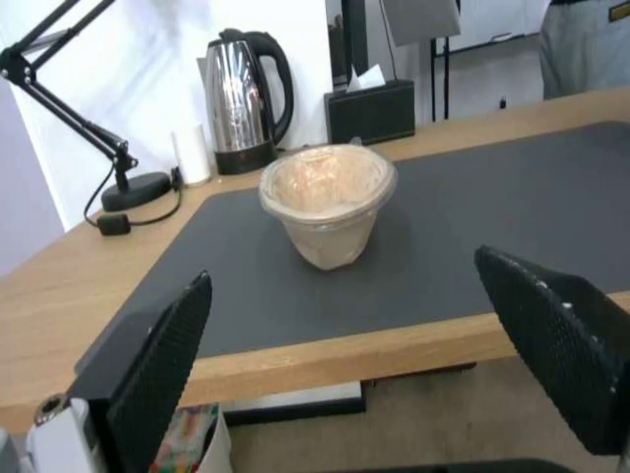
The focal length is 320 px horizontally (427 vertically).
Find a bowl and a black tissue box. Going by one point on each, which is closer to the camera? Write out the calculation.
Bowl: at (327, 192), depth ~ 41.0 cm
Black tissue box: at (377, 113), depth ~ 70.5 cm
Compare the depths: 41.0 < 70.5
Answer: bowl
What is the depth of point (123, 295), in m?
0.348
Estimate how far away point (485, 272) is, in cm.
11.5
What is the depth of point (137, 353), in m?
0.076
